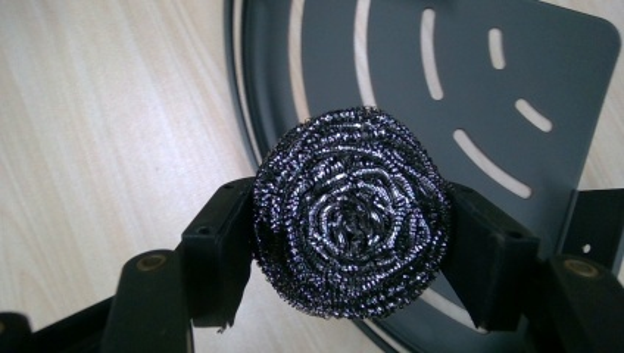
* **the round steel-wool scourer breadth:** 4.6cm
